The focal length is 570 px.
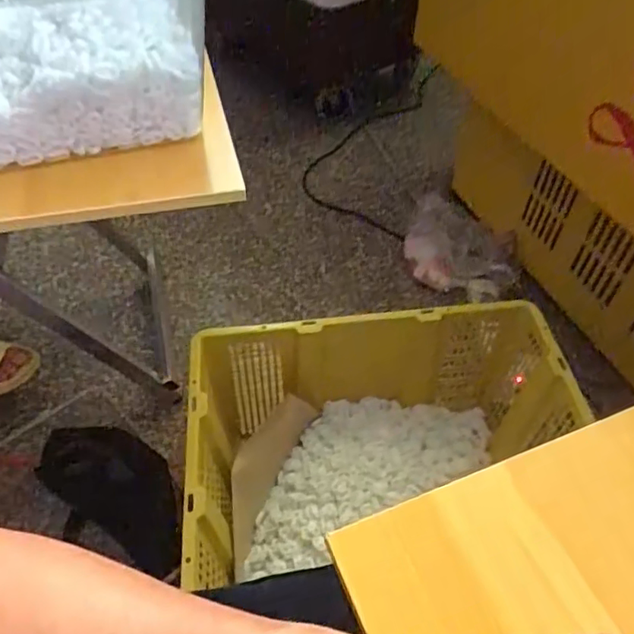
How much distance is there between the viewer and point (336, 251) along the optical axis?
1.166 m

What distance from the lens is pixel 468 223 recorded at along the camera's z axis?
3.577 ft

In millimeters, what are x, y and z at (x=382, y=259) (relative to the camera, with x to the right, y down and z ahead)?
(130, -115, 1140)

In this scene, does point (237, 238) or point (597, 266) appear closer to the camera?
point (597, 266)

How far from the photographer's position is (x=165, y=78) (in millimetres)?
476

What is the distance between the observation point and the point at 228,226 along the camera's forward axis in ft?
4.002

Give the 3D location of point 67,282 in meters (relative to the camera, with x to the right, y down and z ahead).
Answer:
(-0.477, -0.067, 1.094)

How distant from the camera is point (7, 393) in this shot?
2.872 ft

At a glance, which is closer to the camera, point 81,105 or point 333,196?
point 81,105

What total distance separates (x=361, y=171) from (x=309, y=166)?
0.126 meters

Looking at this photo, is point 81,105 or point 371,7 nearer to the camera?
point 81,105

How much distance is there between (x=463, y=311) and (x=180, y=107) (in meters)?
0.463

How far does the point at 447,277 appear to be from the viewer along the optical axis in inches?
43.17

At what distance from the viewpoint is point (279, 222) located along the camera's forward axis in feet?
4.026

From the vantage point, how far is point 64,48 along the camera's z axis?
1.580ft

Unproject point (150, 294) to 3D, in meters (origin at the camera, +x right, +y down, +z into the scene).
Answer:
(-0.315, -0.042, 1.085)

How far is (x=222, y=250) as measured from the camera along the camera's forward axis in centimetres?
117.3

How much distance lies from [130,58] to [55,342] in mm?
534

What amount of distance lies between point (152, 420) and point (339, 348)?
348 millimetres

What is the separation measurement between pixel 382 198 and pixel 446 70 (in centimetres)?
36.9

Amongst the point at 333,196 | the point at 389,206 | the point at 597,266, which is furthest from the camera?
the point at 333,196

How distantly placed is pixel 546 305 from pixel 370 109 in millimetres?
615

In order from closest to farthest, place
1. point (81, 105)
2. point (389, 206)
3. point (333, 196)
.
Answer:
point (81, 105), point (389, 206), point (333, 196)
